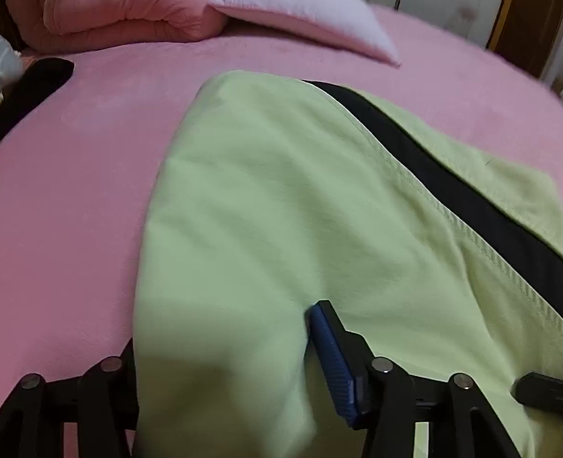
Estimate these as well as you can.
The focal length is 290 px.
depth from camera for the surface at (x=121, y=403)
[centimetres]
6.1 cm.

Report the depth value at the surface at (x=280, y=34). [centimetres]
48.4 cm.

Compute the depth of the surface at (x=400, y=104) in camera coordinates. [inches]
14.9 in.

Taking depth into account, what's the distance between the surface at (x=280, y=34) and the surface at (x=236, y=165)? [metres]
0.507 m.

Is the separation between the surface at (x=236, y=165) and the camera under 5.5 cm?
No.

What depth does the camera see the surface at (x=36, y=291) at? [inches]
6.6 in.

